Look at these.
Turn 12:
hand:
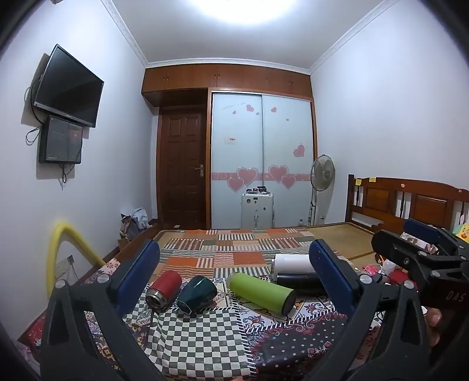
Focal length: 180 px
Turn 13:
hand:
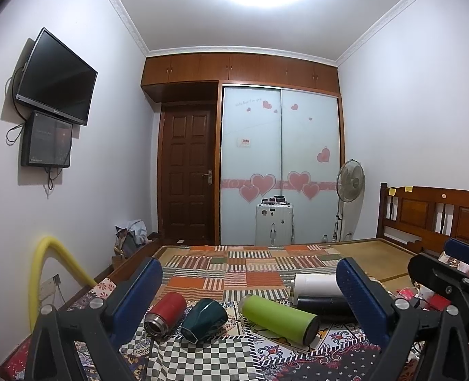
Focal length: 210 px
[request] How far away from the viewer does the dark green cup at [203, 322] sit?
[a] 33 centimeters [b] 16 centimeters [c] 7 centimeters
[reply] a
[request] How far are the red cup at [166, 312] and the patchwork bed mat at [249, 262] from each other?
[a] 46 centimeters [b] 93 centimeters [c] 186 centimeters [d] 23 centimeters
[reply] b
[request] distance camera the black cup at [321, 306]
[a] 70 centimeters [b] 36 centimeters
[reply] b
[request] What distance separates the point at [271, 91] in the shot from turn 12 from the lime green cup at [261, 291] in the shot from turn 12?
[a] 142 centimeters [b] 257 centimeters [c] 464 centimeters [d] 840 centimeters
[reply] b
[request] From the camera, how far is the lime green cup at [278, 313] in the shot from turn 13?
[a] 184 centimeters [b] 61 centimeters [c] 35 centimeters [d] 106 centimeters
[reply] c
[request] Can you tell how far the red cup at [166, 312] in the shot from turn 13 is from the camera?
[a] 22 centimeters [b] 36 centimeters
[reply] b
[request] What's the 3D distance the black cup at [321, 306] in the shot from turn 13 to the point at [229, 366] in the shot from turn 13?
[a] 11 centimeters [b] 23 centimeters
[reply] b
